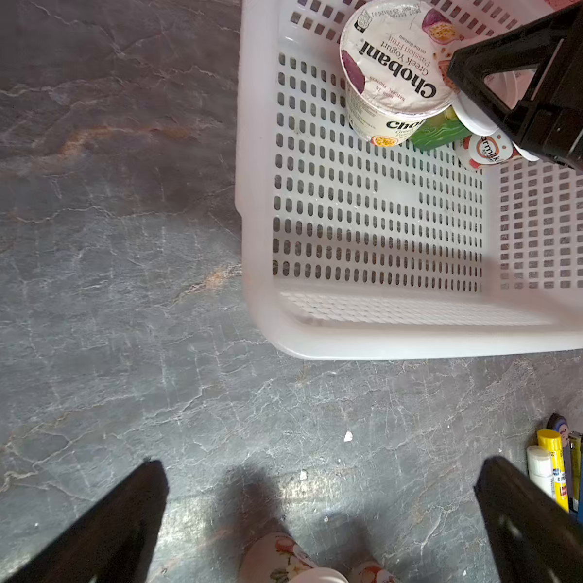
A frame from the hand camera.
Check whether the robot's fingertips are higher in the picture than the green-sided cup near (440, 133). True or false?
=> false
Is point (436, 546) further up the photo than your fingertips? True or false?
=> false
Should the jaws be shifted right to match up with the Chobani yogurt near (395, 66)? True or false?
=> true
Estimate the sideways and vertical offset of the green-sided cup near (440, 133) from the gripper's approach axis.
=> right 10.6 cm, up 7.2 cm
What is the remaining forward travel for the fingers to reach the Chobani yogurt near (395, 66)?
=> 22.5 cm
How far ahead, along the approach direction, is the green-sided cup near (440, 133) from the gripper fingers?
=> 25.8 cm
